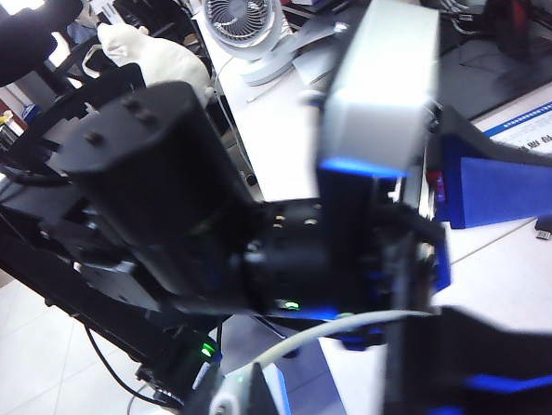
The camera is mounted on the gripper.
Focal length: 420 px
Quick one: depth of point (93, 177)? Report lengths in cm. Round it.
16 cm
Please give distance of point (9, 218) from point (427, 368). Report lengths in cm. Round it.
29 cm
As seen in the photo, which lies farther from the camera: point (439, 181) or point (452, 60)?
Point (452, 60)
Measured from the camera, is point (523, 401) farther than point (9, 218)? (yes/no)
No
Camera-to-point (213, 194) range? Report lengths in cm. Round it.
18 cm
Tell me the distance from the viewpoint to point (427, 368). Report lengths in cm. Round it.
12 cm
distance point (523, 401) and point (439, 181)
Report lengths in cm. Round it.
10 cm
